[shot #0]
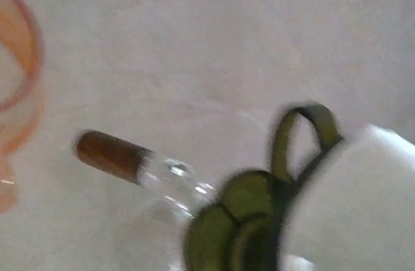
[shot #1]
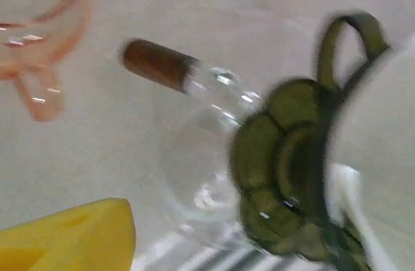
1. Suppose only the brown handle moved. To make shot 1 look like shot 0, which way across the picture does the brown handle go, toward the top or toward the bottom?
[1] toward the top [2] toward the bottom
[2]
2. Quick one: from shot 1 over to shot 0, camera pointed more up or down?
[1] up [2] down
[1]
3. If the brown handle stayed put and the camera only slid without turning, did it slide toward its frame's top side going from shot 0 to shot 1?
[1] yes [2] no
[2]
